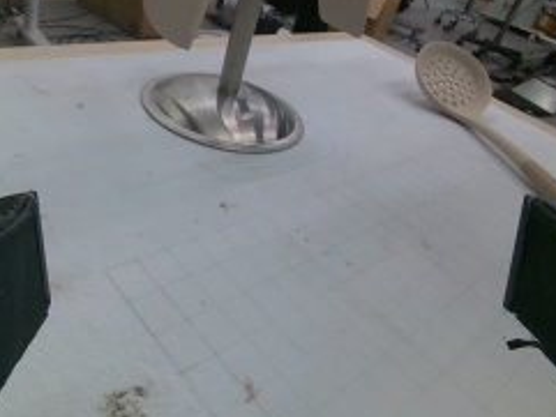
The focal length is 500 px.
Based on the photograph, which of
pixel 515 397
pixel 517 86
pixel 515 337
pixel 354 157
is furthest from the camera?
pixel 517 86

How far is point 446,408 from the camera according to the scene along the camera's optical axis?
25.7 cm

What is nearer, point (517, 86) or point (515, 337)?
point (515, 337)

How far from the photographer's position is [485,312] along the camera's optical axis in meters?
0.328

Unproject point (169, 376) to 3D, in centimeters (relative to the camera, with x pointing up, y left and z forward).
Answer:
(-7.5, 4.9, 22.3)

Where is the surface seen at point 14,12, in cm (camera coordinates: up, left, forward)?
(82.8, 110.8, 197.2)

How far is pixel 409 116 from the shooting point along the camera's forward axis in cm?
57.4

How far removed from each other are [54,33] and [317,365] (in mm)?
2181

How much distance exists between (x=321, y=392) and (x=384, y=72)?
0.532 meters

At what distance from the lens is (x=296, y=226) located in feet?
1.123

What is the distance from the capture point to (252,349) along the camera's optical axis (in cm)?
25.0

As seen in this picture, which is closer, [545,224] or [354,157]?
[545,224]

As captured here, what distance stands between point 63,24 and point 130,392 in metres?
2.302

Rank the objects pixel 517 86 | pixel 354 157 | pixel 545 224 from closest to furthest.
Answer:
pixel 545 224, pixel 354 157, pixel 517 86

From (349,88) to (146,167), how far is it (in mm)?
326

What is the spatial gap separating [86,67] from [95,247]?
0.819ft

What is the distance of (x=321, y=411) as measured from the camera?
0.767 feet

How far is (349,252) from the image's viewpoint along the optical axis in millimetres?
336

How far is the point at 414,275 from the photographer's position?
33.7 cm

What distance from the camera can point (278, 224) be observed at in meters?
0.338

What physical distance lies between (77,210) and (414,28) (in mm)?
3673

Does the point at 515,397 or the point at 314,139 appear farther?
the point at 314,139

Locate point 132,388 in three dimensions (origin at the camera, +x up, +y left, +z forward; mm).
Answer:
(-77, 63, 213)
